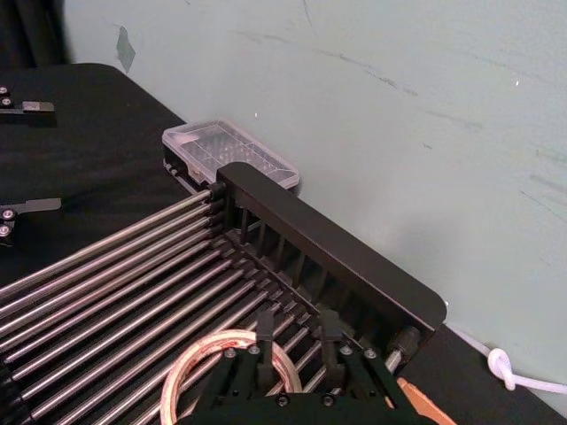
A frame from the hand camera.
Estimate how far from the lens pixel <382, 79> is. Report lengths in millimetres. 289
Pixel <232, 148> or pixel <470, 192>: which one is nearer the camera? pixel <470, 192>
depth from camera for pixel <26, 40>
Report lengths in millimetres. 698
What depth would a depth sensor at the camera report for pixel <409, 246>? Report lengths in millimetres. 336
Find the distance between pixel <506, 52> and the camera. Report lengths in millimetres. 221
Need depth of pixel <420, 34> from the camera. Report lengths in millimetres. 254
